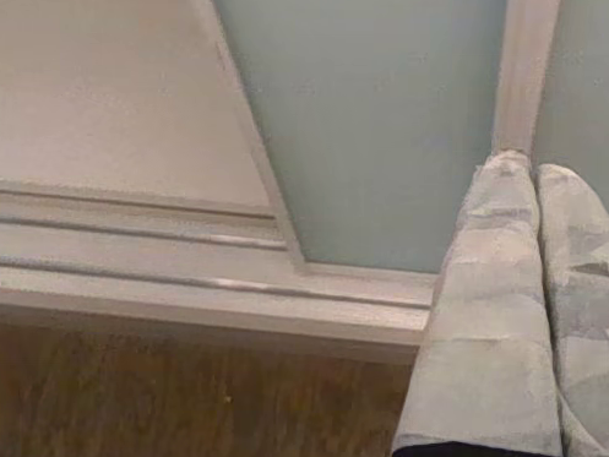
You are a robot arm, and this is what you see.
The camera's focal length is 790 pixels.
The camera's distance to the spot at pixel [563, 86] comes out to 35.6 centimeters.
The camera's distance to the spot at pixel [380, 358] comes out to 69.4 centimeters.
The camera's distance to the spot at pixel [262, 31] comes out to 41.6 centimeters.
The camera's distance to the spot at pixel [463, 150] comes out to 47.9 centimeters.
The camera's distance to the spot at pixel [358, 36] comes out to 40.8 centimeters.
The camera's distance to the spot at pixel [476, 91] comes out to 42.6 centimeters.
